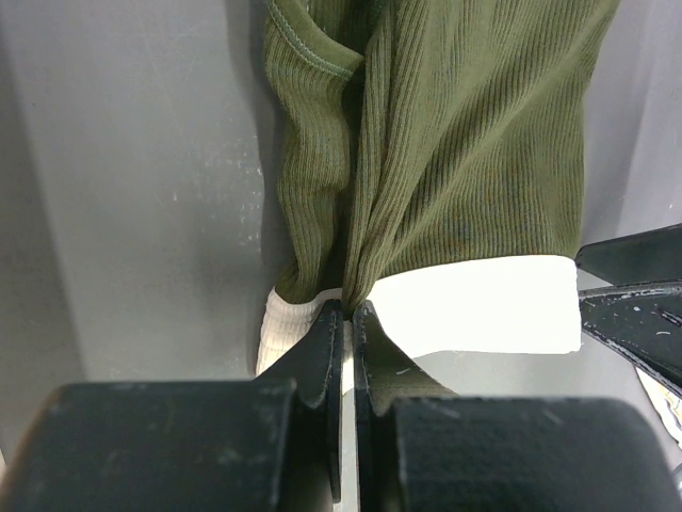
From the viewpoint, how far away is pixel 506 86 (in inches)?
5.97

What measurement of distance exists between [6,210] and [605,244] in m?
0.258

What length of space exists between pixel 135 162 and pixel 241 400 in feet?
0.318

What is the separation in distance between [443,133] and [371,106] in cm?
3.8

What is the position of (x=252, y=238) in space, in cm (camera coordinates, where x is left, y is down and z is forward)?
(3.0, -0.6, 13.3)

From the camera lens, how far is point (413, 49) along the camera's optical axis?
0.390 ft

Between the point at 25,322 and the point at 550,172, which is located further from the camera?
the point at 550,172

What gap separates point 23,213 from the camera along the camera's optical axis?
0.100 m

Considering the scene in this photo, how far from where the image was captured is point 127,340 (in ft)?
0.398

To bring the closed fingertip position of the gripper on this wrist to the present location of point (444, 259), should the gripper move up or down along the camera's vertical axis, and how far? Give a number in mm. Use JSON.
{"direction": "up", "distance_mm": 18}

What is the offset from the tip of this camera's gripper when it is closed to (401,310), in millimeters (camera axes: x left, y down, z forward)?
(-19, 1, 3)

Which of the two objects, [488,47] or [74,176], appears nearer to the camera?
[74,176]

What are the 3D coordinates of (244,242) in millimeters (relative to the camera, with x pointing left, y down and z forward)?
(32, -4, 132)

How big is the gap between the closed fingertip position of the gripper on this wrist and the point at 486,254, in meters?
0.055

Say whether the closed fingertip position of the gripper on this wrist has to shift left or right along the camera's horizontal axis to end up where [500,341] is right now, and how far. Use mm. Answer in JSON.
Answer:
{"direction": "right", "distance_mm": 61}

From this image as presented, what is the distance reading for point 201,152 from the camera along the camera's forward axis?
11.8 cm

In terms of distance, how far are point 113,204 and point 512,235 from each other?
13.4 centimetres

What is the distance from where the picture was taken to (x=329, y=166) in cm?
12.4

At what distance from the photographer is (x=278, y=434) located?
34 mm

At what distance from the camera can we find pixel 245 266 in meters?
0.134

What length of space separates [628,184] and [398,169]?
19.2 cm

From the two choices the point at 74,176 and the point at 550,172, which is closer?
the point at 74,176

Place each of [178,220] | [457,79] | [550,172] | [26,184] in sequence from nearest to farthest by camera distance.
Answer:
1. [26,184]
2. [178,220]
3. [457,79]
4. [550,172]

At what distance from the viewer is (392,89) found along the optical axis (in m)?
0.121

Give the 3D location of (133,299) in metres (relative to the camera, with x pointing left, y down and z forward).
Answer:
(0.061, 0.012, 0.119)

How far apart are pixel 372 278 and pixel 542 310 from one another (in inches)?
3.12

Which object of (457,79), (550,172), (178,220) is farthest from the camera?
(550,172)
